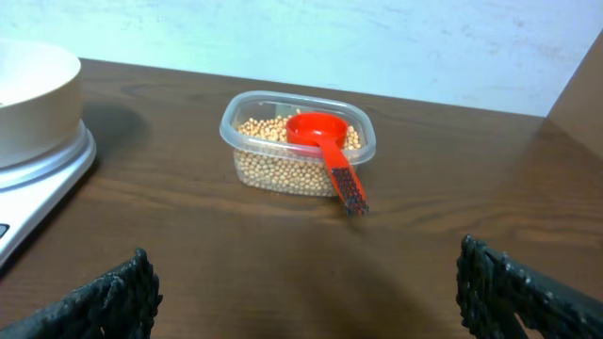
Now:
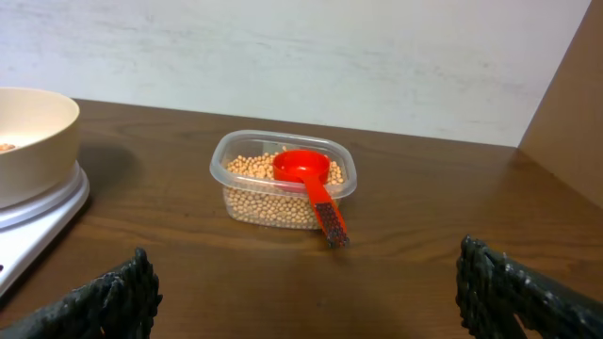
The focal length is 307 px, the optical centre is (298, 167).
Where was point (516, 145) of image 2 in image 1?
[545, 114]
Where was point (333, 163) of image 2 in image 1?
[349, 127]
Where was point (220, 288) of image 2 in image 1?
[231, 254]
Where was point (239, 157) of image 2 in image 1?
[251, 120]
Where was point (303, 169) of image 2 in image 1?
[319, 133]
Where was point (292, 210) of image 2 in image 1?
[306, 176]
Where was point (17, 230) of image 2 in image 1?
[21, 189]
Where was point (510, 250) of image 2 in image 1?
[534, 226]
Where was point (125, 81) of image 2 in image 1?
[131, 39]
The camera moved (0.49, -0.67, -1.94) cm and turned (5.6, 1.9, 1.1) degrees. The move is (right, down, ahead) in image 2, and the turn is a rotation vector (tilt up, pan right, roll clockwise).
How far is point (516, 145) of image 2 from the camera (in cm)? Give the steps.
Match in image 1: (545, 114)
Lens distortion: small
With the camera's turn undone = (545, 114) rotated by (-5.6, -1.9, -1.1) degrees = (525, 141)
Disparity in x = 525 - 516 = 9 px, too small to triangulate
Estimated depth: about 65.9 cm
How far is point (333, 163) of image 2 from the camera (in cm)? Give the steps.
Match in image 1: (349, 127)
Lens distortion: small
With the camera's turn undone = (349, 127) rotated by (-5.6, -1.9, -1.1) degrees = (338, 156)
Disparity in y = 156 - 163 = -7 px, too small to triangulate
Estimated depth: about 37.9 cm
